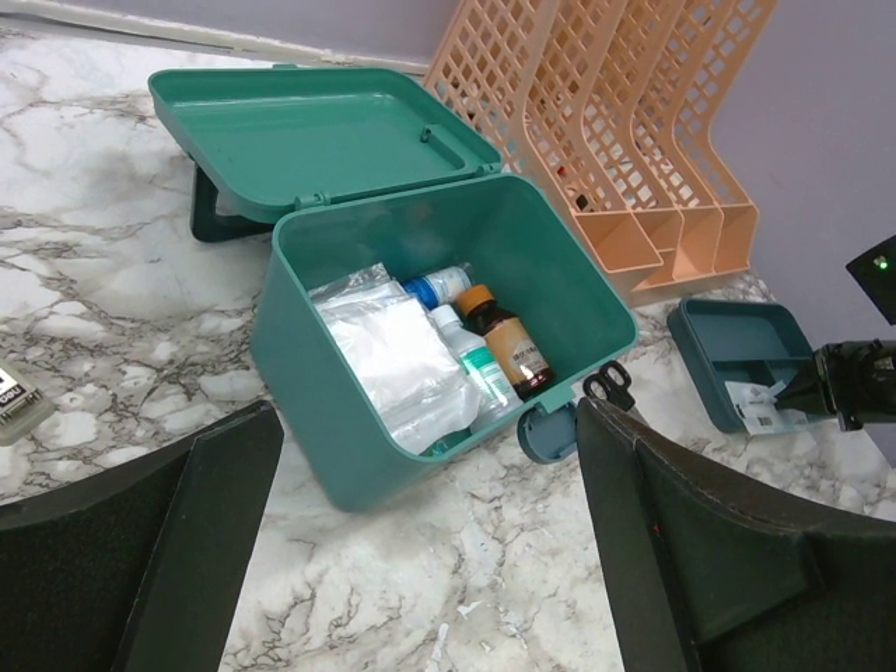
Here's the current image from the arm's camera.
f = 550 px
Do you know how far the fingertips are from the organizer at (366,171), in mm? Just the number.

292

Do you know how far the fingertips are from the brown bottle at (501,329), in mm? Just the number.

293

